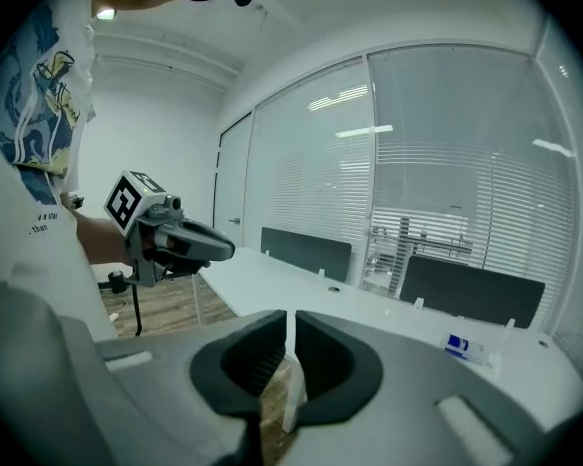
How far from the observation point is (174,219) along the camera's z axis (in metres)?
0.182

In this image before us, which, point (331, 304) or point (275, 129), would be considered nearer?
point (331, 304)

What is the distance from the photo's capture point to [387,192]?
697 mm

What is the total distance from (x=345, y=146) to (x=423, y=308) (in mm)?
986

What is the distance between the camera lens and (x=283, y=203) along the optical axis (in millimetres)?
1179

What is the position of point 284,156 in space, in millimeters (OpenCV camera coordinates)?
(-56, -621, 1153)

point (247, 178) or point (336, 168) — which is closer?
point (336, 168)

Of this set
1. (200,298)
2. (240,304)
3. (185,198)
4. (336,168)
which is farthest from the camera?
(185,198)

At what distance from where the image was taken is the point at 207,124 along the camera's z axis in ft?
6.474

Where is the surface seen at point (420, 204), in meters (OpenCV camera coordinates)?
(0.620, -0.139, 0.595)

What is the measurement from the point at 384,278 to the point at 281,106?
1587 mm

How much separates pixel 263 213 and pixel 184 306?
1.484 meters

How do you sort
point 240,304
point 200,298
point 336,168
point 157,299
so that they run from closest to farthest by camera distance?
point 240,304
point 336,168
point 200,298
point 157,299

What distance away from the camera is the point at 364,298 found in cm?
68.9

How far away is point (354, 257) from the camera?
32.48 inches

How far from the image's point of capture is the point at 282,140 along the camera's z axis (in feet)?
3.816

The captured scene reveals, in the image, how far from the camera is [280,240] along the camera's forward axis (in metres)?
1.170

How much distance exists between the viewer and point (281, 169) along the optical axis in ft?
3.869

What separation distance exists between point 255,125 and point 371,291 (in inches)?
71.93

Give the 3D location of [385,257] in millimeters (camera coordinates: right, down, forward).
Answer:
(491, 127, 712)

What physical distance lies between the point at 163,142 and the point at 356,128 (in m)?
2.472

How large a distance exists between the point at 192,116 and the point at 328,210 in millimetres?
2601

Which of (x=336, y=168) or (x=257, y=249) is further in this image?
(x=257, y=249)
